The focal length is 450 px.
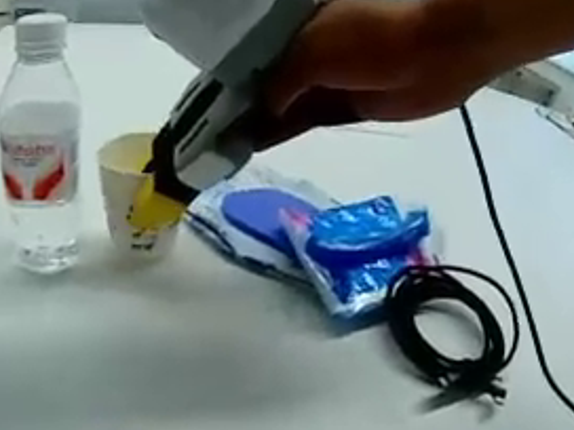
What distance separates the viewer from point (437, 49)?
6.78 inches

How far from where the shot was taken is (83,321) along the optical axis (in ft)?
0.86

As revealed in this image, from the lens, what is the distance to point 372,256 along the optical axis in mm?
346

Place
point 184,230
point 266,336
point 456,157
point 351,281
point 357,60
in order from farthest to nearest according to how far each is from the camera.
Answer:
point 456,157
point 184,230
point 351,281
point 266,336
point 357,60

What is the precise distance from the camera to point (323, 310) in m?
0.32

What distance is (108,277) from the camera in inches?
11.81

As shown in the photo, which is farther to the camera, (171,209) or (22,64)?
(171,209)

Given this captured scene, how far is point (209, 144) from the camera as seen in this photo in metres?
0.23

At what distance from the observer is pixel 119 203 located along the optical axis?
0.29 metres

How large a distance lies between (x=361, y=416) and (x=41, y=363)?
199 mm

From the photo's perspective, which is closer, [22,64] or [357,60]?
[357,60]

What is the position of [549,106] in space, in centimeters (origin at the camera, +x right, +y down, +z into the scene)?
(163.5, -72.1, 240.0)

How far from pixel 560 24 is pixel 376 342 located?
0.24 metres

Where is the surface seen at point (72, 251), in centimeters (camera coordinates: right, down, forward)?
(-15.3, 2.4, 29.3)

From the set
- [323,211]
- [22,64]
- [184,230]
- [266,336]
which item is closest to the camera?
[22,64]

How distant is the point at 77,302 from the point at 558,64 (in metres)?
3.02

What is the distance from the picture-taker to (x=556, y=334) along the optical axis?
1.199 ft

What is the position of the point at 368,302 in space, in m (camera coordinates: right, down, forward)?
(0.059, 0.063, 0.316)

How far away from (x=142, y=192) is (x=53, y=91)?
86 mm

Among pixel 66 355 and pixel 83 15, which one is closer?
pixel 66 355

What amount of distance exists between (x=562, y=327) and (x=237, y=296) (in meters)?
0.32

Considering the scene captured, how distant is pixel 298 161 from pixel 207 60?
0.34 m

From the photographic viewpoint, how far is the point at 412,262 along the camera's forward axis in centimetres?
36.8
